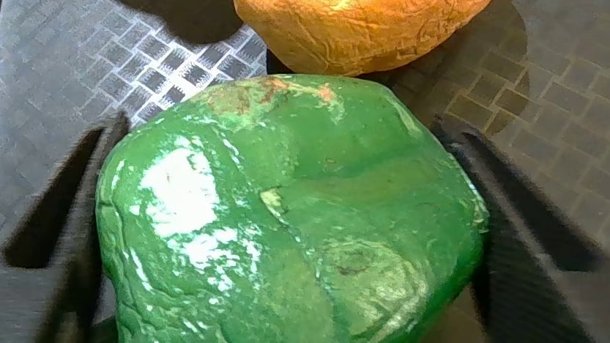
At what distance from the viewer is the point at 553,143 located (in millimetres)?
158

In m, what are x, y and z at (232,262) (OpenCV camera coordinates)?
(-0.012, 0.014, 0.074)

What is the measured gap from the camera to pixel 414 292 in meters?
0.078

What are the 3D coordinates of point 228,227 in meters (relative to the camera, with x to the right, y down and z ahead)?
(-0.013, 0.009, 0.077)

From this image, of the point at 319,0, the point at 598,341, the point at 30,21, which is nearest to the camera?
the point at 598,341

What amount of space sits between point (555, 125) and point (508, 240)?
0.086 meters

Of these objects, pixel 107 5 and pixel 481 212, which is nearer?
pixel 481 212

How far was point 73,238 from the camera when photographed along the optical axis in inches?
3.11

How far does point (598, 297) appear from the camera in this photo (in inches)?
3.06

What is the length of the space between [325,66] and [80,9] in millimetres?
113

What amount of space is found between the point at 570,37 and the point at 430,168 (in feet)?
0.371

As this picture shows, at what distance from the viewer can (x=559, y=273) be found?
0.267 ft

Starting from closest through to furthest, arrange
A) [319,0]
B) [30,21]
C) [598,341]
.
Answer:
[598,341] → [319,0] → [30,21]

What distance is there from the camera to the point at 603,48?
170 mm

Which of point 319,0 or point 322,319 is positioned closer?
point 322,319

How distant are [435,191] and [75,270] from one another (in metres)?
0.065

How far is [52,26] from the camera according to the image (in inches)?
7.17

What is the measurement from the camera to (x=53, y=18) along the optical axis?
183 mm

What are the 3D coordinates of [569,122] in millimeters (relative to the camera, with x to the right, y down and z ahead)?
(83, -16, 161)

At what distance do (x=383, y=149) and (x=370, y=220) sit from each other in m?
0.017

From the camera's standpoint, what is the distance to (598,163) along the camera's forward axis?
155 mm

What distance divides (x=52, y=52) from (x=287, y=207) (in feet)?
0.490

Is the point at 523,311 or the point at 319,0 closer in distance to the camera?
the point at 523,311
